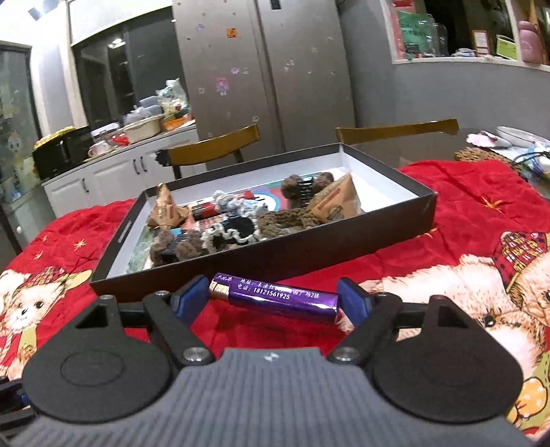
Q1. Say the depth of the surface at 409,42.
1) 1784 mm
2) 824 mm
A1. 2)

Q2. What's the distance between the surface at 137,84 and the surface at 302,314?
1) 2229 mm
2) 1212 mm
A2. 1)

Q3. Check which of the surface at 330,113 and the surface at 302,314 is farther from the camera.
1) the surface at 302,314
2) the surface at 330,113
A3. 2)

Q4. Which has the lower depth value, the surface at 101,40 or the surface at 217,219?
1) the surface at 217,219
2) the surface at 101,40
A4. 1)

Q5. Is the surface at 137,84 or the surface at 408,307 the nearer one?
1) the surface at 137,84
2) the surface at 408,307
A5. 2)

